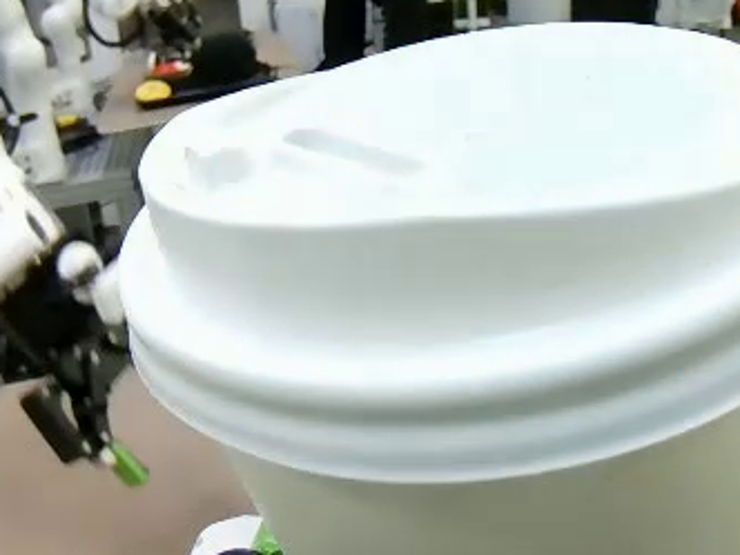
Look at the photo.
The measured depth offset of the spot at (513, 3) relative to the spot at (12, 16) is 2.761 m.
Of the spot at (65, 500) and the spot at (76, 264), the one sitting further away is the spot at (65, 500).
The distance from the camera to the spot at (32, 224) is 0.505 m.
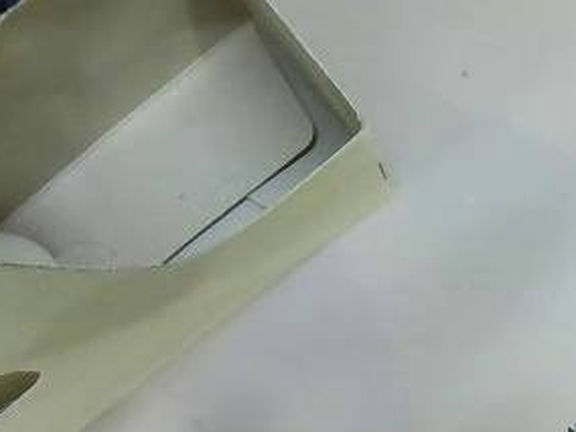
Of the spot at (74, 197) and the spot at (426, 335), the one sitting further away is the spot at (74, 197).
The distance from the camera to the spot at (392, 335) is 0.236 m.
